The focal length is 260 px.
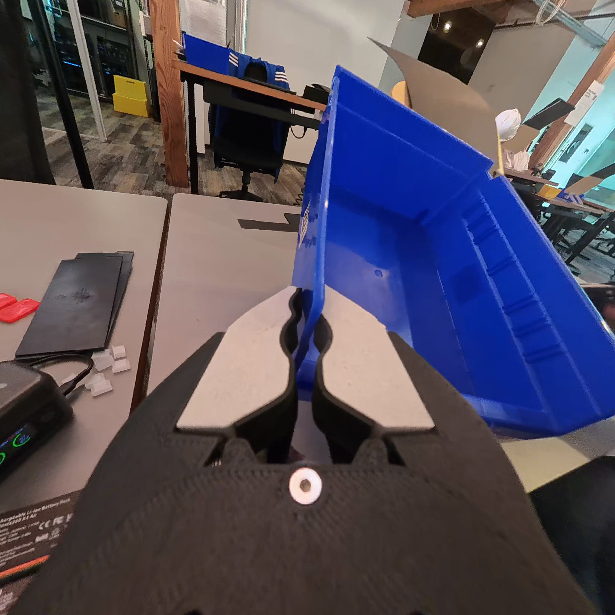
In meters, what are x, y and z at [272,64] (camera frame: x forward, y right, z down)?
(1.931, -0.265, -1.816)

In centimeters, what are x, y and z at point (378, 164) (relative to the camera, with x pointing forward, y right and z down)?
(31.1, 8.5, -17.2)

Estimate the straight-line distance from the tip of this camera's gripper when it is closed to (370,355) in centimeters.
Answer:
6.8

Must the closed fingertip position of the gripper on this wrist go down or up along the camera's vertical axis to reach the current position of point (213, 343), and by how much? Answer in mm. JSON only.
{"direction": "down", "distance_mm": 23}

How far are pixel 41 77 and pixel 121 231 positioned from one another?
22.134ft

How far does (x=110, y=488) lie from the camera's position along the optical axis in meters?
0.052

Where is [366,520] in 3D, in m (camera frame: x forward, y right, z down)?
(0.045, 0.010, 0.037)

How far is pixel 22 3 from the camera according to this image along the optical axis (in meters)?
3.308

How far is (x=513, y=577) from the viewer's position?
0.039m

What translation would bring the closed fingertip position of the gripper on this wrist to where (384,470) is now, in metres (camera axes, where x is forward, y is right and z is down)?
(-0.091, 0.015, 0.043)

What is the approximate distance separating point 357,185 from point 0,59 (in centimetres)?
89.8

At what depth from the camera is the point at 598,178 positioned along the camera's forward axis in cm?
281.9

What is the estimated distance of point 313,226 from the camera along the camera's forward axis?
0.482 ft

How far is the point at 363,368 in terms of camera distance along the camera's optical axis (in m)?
0.079

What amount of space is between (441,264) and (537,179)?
3.161 meters

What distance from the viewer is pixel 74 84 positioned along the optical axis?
4.525m

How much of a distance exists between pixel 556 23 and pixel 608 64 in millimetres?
2839

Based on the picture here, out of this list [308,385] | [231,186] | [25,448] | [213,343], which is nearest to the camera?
[213,343]

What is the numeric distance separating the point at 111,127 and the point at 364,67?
3856 mm

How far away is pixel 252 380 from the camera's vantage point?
75 millimetres

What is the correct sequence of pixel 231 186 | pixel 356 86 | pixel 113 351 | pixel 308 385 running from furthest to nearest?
pixel 231 186 > pixel 113 351 > pixel 356 86 > pixel 308 385

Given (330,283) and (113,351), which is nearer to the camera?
(330,283)

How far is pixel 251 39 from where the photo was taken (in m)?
3.361

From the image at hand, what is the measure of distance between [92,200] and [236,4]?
13.968 feet

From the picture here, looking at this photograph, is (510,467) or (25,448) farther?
(25,448)

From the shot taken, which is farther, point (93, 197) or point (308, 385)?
point (93, 197)

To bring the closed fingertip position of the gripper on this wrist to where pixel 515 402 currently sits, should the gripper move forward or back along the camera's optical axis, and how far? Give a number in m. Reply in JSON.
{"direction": "forward", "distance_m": 0.064}
